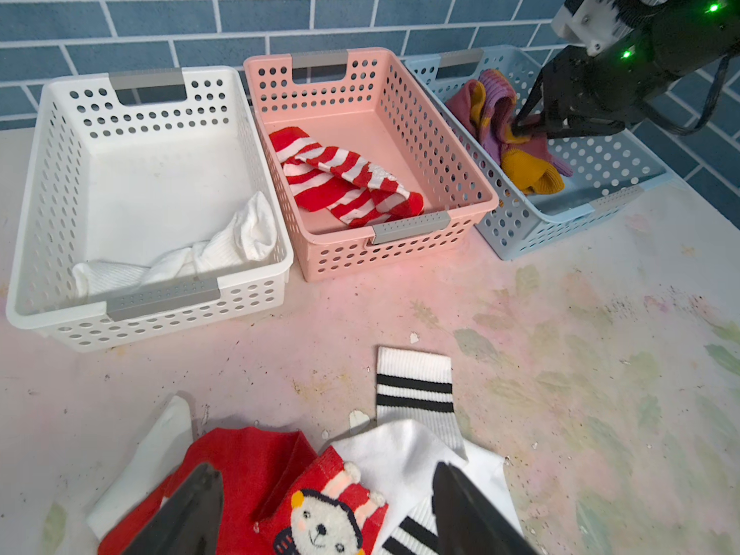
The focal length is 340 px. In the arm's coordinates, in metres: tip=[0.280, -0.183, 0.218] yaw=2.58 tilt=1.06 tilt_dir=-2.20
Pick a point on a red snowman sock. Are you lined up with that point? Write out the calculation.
Red snowman sock: pixel (327, 518)
Going straight down, the gripper lands at: (298, 495)
Error right in the image ~ 0.021 m
Error up in the image ~ -0.013 m
Image right, in the arm's axes = (cos(yaw), sin(yaw)) = (cos(2.58), sin(2.58)) = (-0.846, 0.533)
Image up, in the arm's axes = (-sin(yaw), cos(yaw)) = (-0.533, -0.846)
Move = error right * image right + error up * image up = 0.021 * (-0.846, 0.533) + (-0.013) * (-0.533, -0.846) = (-0.011, 0.022) m
Target = tip + move = (0.280, -0.183) + (-0.011, 0.022) = (0.269, -0.161) m
Distance to move = sqrt((-0.011)**2 + 0.022**2) = 0.025 m
Lined up (within 0.02 m)? 0.025 >= 0.02, so no
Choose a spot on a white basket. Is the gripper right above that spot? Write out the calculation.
White basket: pixel (142, 176)
Going straight down, the gripper lands at: (298, 495)
Error right in the image ~ -0.206 m
Error up in the image ~ 0.318 m
Image right, in the arm's axes = (cos(yaw), sin(yaw)) = (cos(2.58), sin(2.58)) = (-0.846, 0.533)
Image up, in the arm's axes = (-sin(yaw), cos(yaw)) = (-0.533, -0.846)
Move = error right * image right + error up * image up = -0.206 * (-0.846, 0.533) + 0.318 * (-0.533, -0.846) = (0.005, -0.379) m
Target = tip + move = (0.280, -0.183) + (0.005, -0.379) = (0.285, -0.562) m
Distance to move = sqrt(0.005**2 + (-0.379)**2) = 0.379 m
Lined up (within 0.02 m)? 0.379 >= 0.02, so no
